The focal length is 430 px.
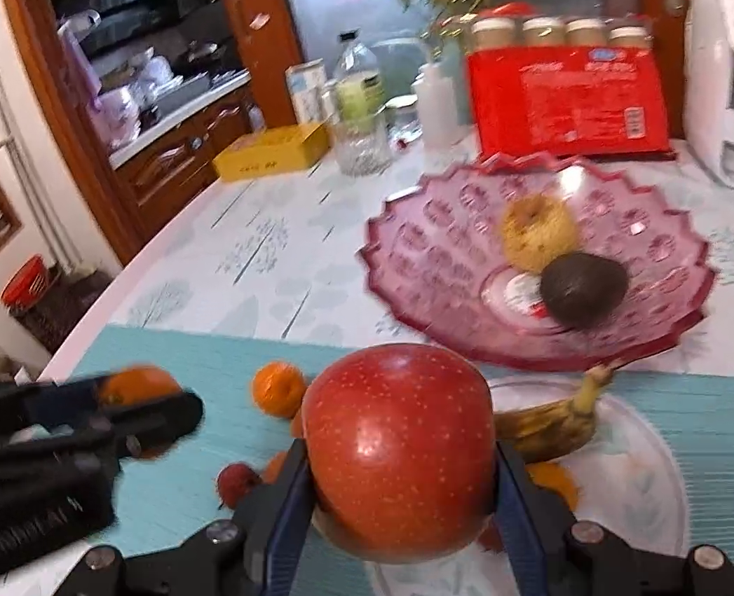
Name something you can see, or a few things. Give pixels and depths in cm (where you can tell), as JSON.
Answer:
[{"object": "dark avocado", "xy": [582, 286], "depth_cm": 28.1}, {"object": "spotted banana", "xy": [549, 419], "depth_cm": 20.3}, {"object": "yellowish fruit", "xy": [539, 230], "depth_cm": 32.3}, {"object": "pink glass bowl", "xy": [437, 248]}, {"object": "red apple", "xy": [400, 451], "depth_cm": 9.4}, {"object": "white plate", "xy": [629, 488], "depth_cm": 20.6}]

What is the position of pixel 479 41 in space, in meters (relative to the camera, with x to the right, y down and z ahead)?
(0.136, -0.336, 0.469)

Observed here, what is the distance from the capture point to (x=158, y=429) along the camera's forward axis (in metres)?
0.128

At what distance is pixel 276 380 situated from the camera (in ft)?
0.961

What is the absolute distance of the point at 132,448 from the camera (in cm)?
11.7

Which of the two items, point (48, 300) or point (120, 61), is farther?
point (120, 61)

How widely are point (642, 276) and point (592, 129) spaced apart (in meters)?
0.275

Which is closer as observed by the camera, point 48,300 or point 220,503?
point 220,503

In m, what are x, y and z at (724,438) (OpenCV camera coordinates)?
(0.242, 0.091, 0.204)

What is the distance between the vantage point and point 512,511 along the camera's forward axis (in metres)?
0.088

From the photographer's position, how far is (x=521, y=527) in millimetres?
79

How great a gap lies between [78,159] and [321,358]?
1203mm

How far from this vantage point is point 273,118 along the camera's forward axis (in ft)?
2.684

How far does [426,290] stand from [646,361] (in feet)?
0.599

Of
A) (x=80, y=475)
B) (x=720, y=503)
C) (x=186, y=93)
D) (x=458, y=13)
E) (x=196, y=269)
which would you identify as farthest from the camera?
(x=186, y=93)

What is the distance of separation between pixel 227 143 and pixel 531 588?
1.966 metres

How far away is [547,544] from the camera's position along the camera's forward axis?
0.069 meters

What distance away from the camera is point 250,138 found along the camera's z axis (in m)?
0.725
